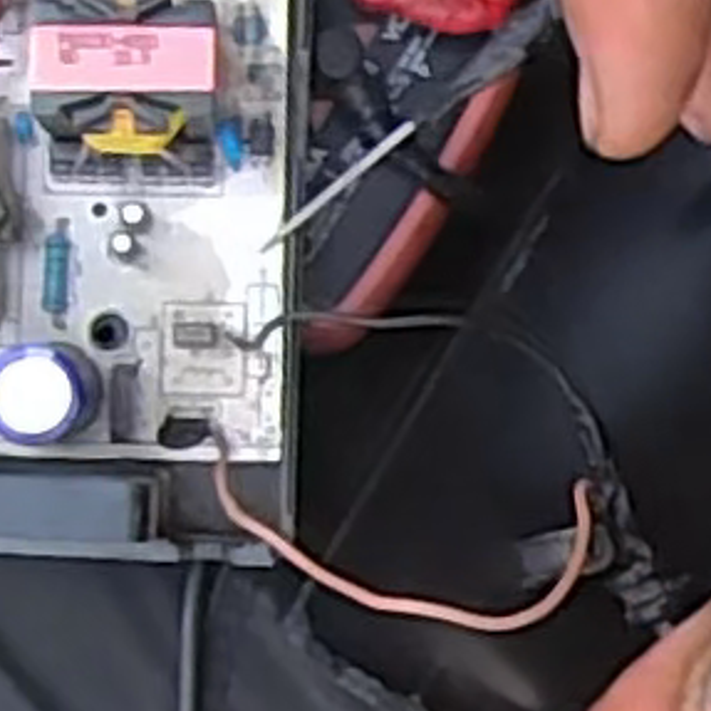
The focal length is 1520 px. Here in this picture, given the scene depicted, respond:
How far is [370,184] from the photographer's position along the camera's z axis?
320mm

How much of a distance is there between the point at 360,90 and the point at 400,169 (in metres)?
0.022

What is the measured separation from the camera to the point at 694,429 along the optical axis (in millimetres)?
328

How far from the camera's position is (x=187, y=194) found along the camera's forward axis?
0.301m

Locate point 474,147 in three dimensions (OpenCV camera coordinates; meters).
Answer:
(0.025, -0.044, 0.321)

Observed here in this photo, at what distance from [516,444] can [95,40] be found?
129 millimetres

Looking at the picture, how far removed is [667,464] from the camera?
1.079 ft

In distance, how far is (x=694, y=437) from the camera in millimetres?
328

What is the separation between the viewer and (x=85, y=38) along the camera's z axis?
26.8cm

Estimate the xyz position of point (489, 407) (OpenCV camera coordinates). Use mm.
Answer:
(29, 11, 334)

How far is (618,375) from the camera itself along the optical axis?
1.079ft

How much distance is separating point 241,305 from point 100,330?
2.8cm

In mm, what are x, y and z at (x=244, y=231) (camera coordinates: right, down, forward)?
(-22, -25, 301)

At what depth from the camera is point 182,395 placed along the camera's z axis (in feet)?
0.982

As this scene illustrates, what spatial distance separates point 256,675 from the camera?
30.9 centimetres
